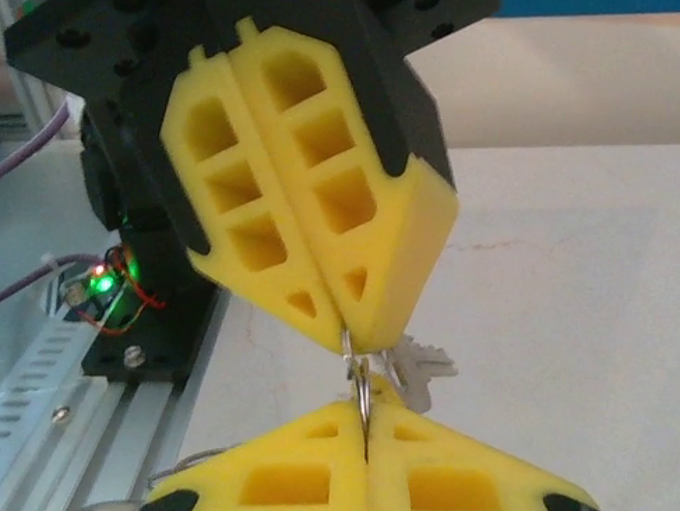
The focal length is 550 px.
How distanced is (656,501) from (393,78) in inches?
10.50

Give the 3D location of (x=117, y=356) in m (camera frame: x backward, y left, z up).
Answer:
(-0.357, 0.141, -0.064)

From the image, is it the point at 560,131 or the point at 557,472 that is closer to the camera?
the point at 557,472

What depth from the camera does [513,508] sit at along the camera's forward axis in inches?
2.42

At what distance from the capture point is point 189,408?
0.33m

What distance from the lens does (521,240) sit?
1.482 ft

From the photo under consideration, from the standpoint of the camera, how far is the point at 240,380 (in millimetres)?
344

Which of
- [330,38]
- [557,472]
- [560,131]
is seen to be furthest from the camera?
[560,131]

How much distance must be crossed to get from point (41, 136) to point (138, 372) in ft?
0.53

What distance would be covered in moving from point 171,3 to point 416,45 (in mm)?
67

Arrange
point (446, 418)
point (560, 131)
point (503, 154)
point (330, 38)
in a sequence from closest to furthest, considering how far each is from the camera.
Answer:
point (330, 38) → point (446, 418) → point (503, 154) → point (560, 131)

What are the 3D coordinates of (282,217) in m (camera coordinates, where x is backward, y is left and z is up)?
(-0.103, 0.011, 0.007)

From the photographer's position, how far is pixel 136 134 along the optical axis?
0.358ft

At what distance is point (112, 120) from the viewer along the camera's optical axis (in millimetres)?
318

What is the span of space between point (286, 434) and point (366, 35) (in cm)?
6.5

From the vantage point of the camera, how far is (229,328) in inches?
15.11

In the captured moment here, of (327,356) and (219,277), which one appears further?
(327,356)

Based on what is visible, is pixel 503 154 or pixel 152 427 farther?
pixel 503 154

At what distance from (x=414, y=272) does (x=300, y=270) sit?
0.074 feet

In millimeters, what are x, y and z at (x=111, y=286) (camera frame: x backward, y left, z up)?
(-395, 162, -22)

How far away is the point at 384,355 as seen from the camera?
0.370 ft

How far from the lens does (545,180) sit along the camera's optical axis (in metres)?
0.54

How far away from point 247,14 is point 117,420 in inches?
11.46
